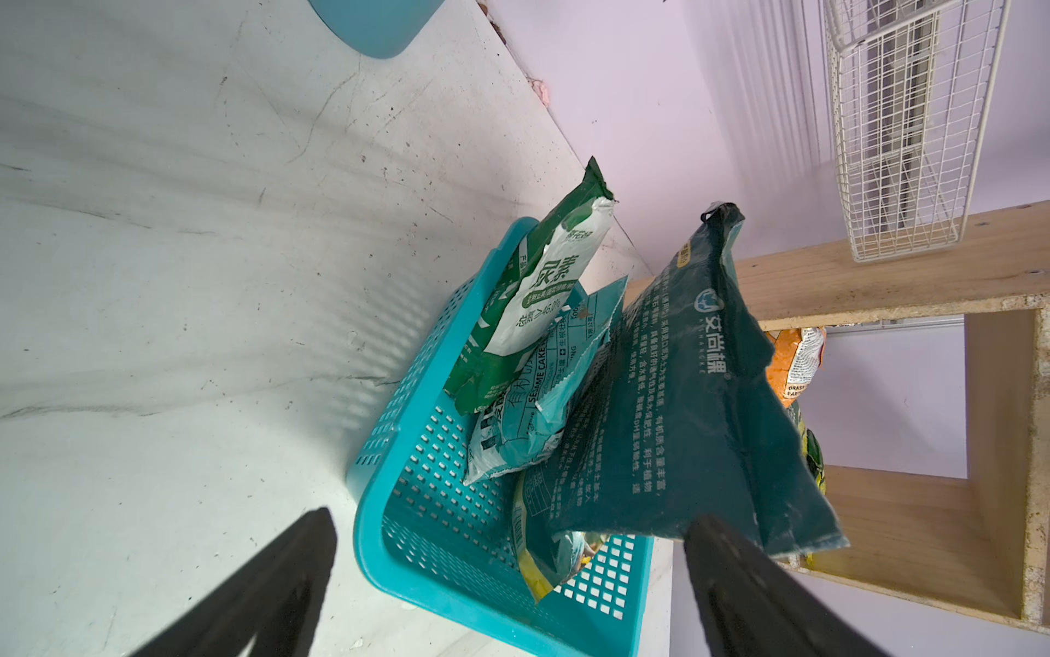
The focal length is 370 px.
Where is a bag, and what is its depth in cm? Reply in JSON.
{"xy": [555, 249], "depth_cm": 22.2}
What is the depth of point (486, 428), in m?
0.32
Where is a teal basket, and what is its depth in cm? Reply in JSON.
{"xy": [432, 528], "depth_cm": 31.7}
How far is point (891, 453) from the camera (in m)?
0.66
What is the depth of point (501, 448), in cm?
29.8
